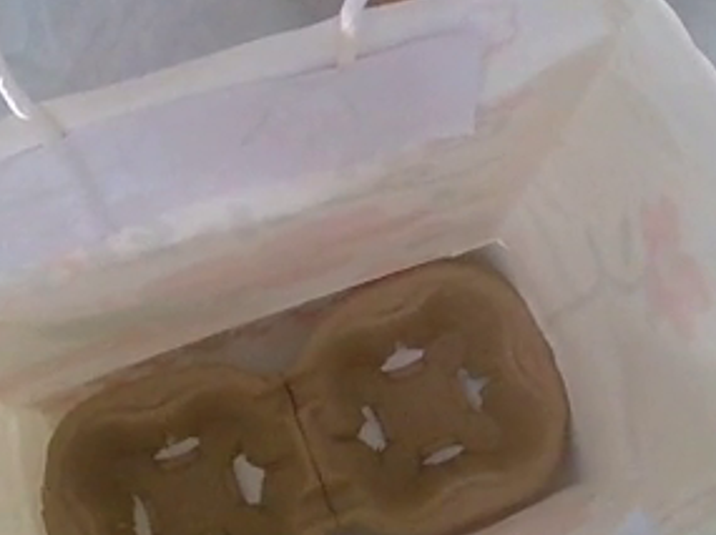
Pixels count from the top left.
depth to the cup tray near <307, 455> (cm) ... 41.7
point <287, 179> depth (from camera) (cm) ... 24.7
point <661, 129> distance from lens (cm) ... 24.2
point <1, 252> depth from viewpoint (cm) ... 23.2
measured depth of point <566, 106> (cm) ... 27.3
